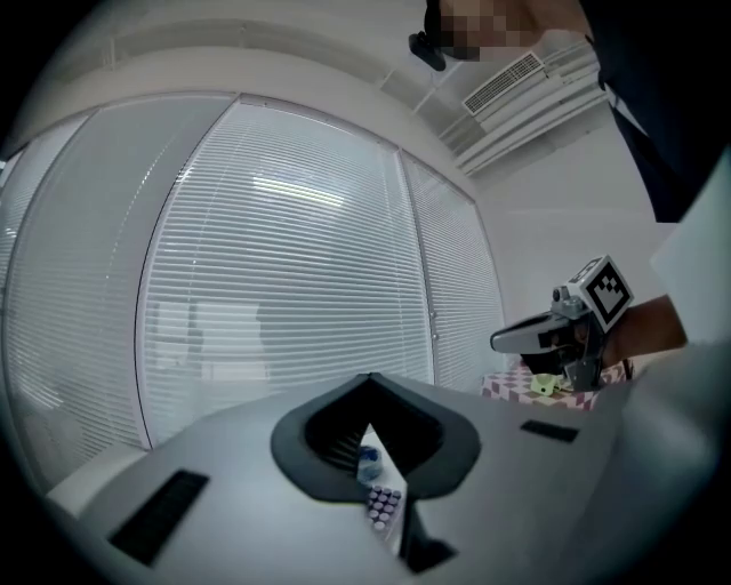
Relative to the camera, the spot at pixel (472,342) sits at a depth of 94.2 cm.
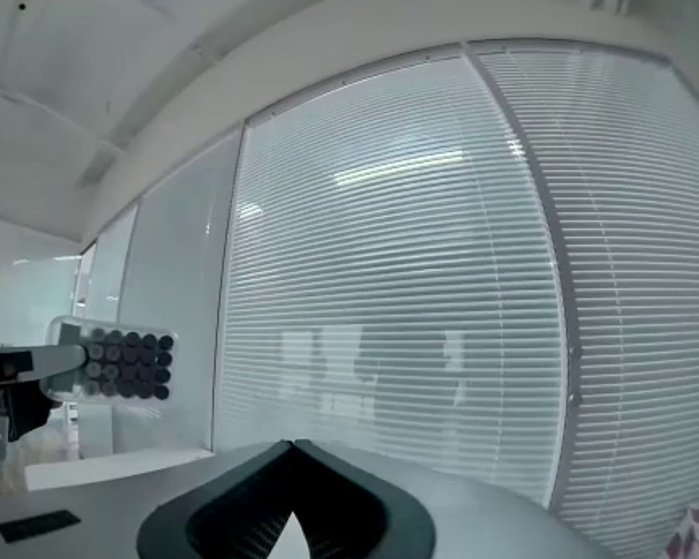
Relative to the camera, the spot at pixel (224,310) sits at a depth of 81.6 cm.
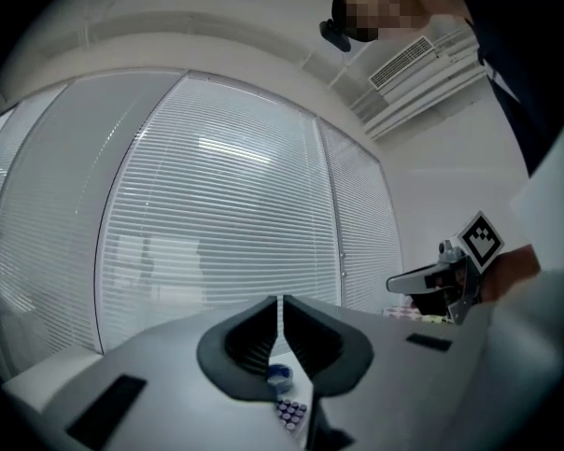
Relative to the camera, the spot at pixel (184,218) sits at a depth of 42.3 cm.
